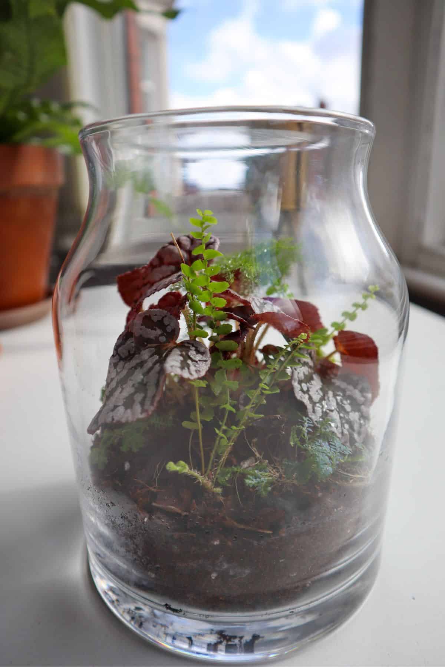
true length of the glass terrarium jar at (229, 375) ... 22.1cm
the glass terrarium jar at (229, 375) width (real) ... 13.5cm
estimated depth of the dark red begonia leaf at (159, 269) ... 29.6cm
